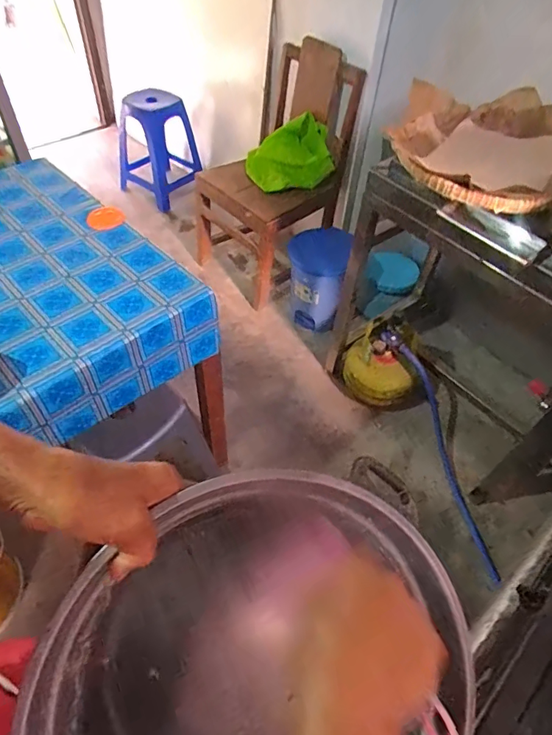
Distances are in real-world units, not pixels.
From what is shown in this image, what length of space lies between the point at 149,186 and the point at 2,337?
191.6cm

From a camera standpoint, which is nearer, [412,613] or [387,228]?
[412,613]

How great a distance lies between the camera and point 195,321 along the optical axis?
2.889 ft

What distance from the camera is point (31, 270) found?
88.6 cm

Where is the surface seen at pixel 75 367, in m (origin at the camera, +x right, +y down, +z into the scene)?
(-0.330, 0.001, 0.748)

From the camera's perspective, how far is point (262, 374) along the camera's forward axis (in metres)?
1.65

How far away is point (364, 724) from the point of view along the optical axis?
0.25 m

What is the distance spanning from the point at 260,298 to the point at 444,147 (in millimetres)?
861

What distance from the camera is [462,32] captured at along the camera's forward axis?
1.36 m

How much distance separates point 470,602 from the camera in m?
1.28

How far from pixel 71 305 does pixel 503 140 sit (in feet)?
3.55

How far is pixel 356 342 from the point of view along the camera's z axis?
62.40 inches

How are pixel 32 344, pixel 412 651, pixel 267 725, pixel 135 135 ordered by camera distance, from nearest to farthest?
1. pixel 412 651
2. pixel 267 725
3. pixel 32 344
4. pixel 135 135

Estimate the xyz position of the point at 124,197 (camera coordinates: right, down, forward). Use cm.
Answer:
(-84.1, -94.6, 252.1)

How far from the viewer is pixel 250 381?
1650 mm

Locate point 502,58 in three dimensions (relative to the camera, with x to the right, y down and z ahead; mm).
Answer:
(701, -957, 1401)

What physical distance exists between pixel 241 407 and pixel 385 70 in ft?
4.01

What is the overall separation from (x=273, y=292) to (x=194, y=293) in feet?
3.54

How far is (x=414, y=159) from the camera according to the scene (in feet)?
3.22

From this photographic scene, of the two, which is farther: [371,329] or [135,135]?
[135,135]

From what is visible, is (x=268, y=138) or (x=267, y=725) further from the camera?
(x=268, y=138)

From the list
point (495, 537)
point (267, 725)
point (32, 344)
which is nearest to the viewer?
point (267, 725)

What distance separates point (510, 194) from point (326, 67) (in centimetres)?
94.3
